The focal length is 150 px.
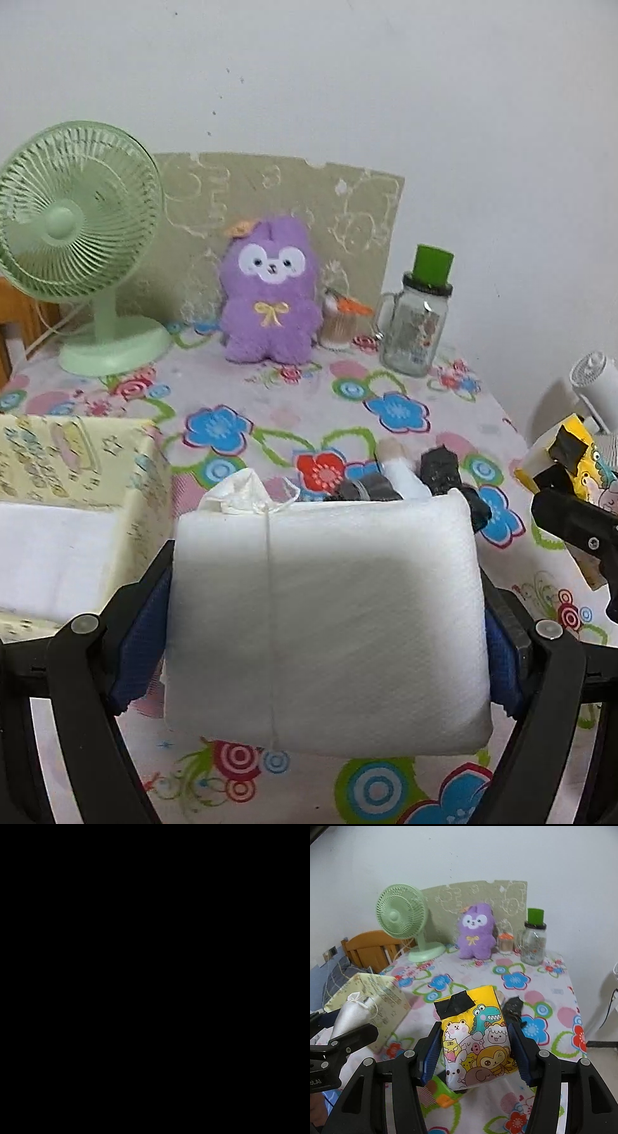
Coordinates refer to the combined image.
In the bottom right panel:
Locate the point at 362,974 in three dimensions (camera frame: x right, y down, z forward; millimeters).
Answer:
(-298, -20, 349)

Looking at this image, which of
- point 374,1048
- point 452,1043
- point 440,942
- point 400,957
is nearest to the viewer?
point 452,1043

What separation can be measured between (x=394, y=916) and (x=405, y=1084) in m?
0.501

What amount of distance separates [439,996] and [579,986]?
63.3 centimetres

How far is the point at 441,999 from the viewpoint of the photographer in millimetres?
118

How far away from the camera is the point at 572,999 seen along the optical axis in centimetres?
29.9

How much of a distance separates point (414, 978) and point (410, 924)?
0.184 metres

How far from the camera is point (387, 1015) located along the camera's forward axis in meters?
0.274

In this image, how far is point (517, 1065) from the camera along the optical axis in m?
0.078

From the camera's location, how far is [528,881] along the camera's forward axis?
0.403 metres

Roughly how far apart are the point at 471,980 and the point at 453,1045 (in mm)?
328

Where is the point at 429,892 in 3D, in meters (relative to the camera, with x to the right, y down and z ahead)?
(-0.164, -0.398, 0.563)

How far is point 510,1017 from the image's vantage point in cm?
25.4

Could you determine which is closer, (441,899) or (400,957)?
(441,899)

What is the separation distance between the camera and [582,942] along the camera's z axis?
43.6 cm

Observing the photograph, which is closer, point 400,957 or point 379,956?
point 400,957

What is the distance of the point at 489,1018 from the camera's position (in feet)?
0.340
